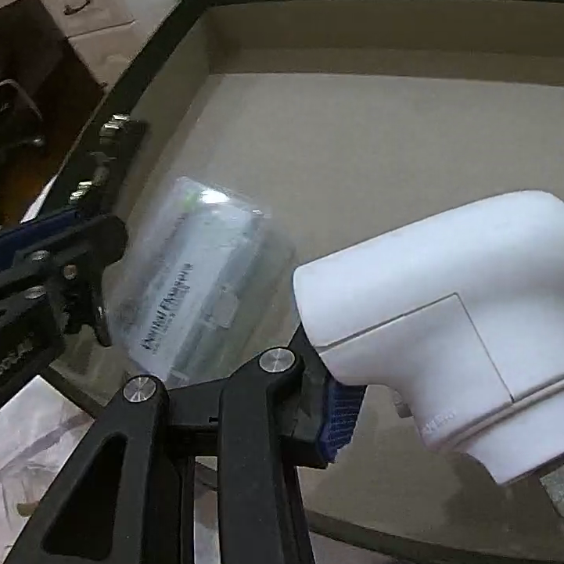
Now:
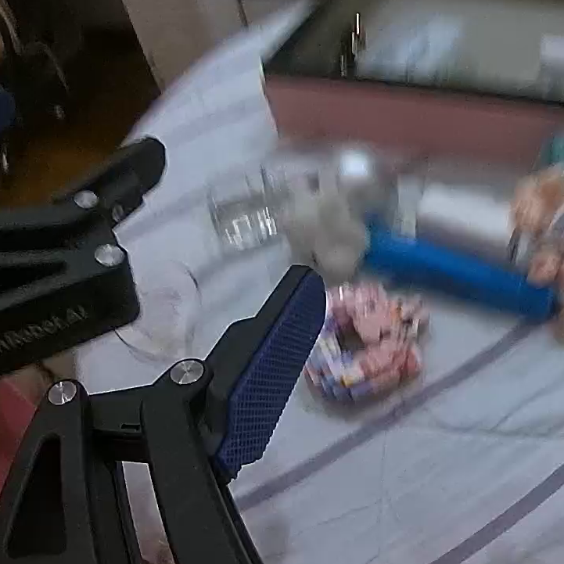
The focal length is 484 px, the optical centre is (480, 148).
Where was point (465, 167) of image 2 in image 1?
hidden
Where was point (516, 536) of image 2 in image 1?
out of view
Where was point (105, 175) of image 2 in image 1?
on the gripper
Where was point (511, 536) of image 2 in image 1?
out of view
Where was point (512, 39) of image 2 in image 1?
[377, 186]
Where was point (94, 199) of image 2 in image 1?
on the gripper
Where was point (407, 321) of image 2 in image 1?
out of view
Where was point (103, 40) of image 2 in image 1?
hidden
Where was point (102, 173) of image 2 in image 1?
on the gripper
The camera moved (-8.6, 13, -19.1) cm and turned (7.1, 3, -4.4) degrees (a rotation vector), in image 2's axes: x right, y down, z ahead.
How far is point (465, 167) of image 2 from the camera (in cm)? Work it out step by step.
Same point in image 1: hidden, so can't triangulate
Depth by eye ≈ 29.7 cm
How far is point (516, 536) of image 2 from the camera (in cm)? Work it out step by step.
Same point in image 1: out of view, so can't triangulate
Depth by eye ≈ 14.8 cm
